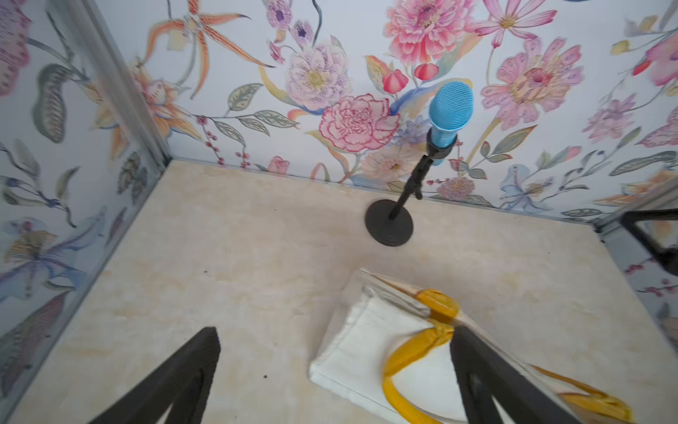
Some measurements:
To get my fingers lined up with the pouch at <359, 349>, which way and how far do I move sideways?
right by 2.8 centimetres
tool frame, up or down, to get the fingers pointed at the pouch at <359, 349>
down
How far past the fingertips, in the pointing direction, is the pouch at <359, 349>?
around 11.7 centimetres
